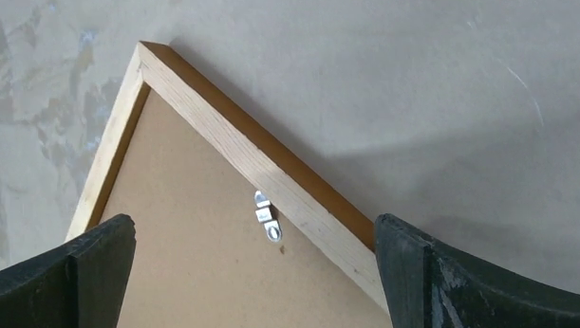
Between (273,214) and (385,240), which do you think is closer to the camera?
(385,240)

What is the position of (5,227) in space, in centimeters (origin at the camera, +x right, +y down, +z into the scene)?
(-25.8, 5.7, 35.0)

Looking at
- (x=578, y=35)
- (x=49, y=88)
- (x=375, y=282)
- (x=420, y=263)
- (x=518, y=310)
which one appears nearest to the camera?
(x=518, y=310)

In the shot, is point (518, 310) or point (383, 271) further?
point (383, 271)

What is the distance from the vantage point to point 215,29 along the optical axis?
0.204 m

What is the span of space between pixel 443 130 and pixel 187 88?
11.4cm

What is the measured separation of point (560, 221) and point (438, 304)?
2.57 inches

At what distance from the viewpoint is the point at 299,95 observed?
18.3cm

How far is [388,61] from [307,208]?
65 millimetres

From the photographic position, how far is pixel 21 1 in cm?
29.9

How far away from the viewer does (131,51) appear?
0.782 ft

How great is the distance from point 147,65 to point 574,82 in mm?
176

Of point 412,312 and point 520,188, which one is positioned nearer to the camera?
point 412,312

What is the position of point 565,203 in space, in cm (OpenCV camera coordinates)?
(8.7, 1.3, 13.7)

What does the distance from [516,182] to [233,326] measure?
0.498ft

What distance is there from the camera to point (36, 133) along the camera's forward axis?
0.304 m

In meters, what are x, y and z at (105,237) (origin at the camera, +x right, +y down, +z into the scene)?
(-0.054, 0.021, 0.116)

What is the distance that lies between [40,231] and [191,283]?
0.564 ft

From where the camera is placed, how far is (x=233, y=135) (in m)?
0.185

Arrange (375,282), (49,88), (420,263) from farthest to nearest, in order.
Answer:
(49,88) > (375,282) > (420,263)

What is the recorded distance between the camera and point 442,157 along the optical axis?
154 millimetres

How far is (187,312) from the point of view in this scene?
232mm

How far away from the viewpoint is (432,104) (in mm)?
155
